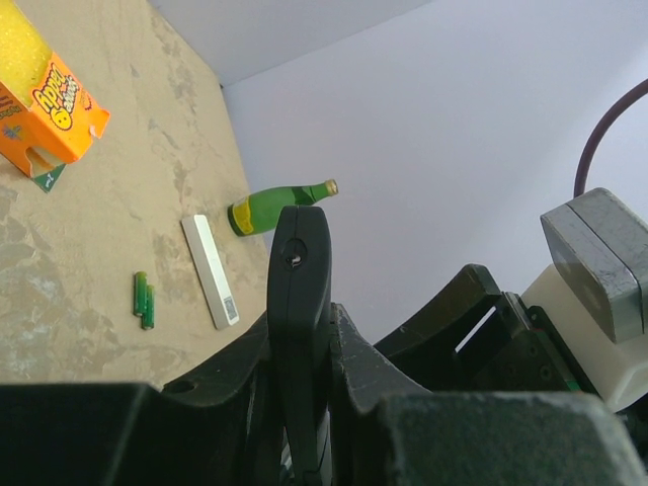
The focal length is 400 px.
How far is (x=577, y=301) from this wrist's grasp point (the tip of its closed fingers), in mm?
108

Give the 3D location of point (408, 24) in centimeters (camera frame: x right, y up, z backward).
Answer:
(16.9, 47.9, -84.7)

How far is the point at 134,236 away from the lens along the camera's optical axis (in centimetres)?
39.8

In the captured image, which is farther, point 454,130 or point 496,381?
point 454,130

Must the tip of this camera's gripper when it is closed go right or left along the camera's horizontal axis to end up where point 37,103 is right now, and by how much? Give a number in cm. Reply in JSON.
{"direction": "left", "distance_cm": 18.9}

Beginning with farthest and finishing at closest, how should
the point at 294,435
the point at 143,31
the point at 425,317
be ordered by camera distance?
the point at 143,31 > the point at 425,317 > the point at 294,435

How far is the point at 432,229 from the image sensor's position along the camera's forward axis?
0.793m

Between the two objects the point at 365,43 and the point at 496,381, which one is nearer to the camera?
the point at 496,381

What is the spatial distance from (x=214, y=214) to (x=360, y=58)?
0.504 m

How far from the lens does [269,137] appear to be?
0.874 metres

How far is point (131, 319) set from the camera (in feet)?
1.164

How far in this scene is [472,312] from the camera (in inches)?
6.97

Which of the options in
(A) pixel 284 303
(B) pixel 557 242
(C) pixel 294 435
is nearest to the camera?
(A) pixel 284 303

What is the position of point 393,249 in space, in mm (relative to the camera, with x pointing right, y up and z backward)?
(128, -7, -802)

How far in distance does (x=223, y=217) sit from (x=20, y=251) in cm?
37.8

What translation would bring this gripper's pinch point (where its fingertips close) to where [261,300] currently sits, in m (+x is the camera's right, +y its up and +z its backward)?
(-0.112, -0.070, -0.543)

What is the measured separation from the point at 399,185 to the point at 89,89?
0.569 metres

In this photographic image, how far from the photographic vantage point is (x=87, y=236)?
13.19 inches

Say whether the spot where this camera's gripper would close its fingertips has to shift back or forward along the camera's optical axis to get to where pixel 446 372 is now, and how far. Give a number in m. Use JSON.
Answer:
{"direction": "forward", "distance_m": 0.049}

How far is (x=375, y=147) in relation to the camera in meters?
0.831

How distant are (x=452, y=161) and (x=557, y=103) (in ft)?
0.764

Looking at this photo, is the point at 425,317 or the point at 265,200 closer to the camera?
the point at 425,317

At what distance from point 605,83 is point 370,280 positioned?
603 mm

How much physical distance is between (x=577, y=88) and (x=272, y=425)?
0.917 m

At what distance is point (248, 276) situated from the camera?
26.22 inches

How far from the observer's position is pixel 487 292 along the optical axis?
0.174 metres

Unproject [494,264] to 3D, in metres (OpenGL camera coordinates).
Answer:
(0.319, -0.036, -0.765)
